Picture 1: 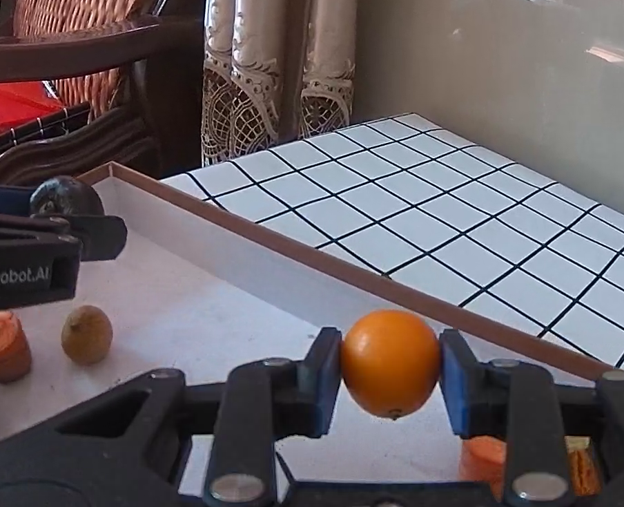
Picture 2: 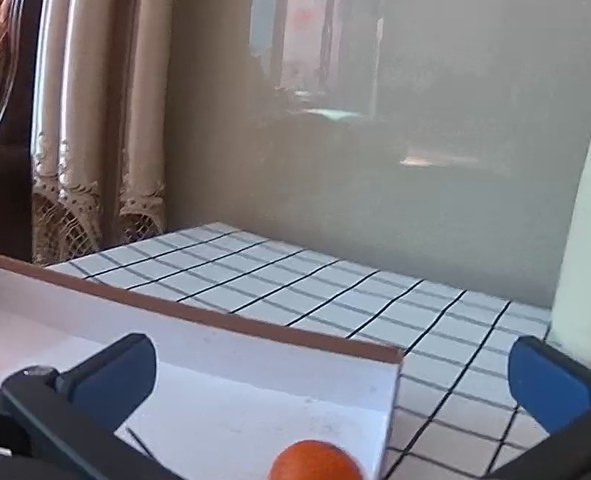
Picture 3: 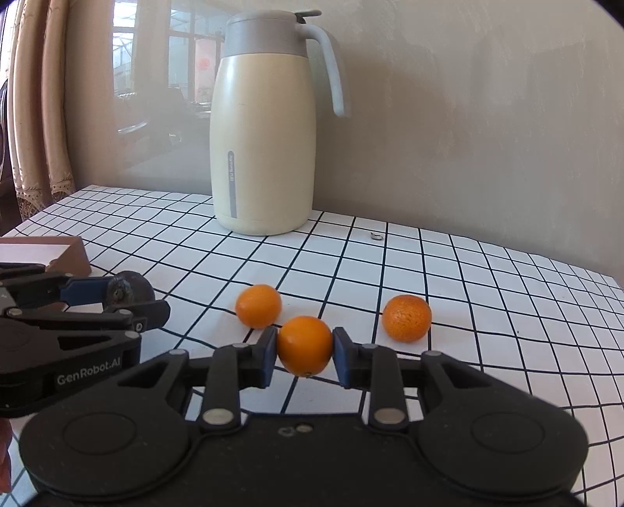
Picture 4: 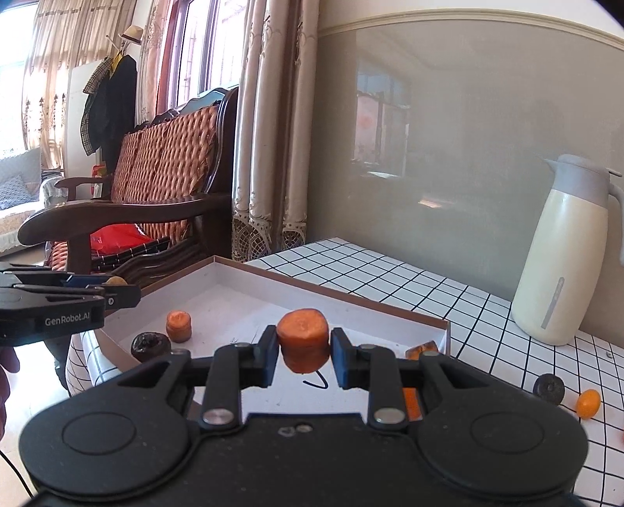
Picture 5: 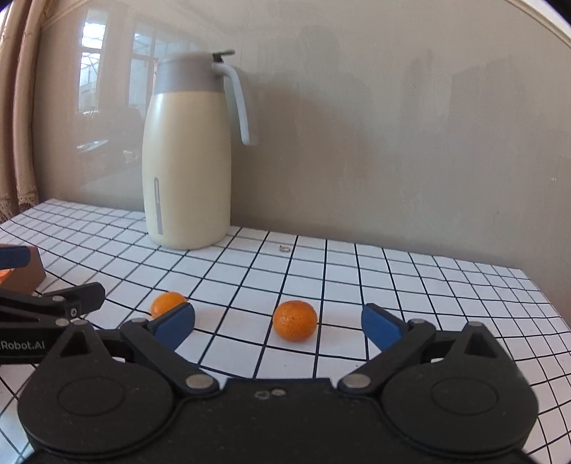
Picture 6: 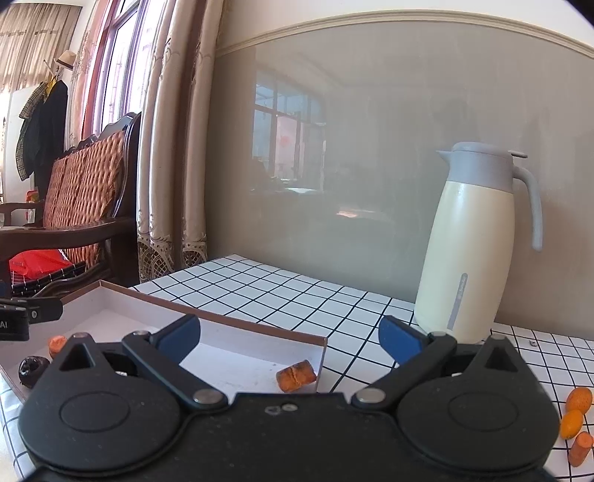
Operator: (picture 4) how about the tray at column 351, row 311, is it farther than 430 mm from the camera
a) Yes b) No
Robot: b
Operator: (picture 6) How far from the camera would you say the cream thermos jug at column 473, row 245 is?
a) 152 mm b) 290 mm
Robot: b
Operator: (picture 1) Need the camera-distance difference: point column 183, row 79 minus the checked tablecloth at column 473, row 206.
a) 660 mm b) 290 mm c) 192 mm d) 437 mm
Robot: b
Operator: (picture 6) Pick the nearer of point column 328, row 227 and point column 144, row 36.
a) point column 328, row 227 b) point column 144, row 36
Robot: a
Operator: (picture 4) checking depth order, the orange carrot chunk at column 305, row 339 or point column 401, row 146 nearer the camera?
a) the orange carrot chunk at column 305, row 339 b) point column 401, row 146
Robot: a
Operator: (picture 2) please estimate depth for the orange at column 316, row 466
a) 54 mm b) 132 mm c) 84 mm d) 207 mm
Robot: d
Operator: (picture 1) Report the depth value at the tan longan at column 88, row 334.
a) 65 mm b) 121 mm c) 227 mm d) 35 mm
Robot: c
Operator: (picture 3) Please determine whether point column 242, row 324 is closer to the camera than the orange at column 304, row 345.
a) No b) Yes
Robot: a
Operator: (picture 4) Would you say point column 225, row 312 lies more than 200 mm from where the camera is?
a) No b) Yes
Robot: b
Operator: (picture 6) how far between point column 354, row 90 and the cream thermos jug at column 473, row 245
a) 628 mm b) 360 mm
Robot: b
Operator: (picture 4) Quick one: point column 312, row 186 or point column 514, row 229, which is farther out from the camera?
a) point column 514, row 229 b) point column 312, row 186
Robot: b
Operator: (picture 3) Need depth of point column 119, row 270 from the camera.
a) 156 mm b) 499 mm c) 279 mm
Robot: c
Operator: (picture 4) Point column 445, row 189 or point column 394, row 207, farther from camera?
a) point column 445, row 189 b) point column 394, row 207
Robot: b
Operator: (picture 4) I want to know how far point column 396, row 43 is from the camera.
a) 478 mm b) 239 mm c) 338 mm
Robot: a
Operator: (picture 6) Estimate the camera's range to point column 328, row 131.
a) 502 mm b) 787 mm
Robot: a
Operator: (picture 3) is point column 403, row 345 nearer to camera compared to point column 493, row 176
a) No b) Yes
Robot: b
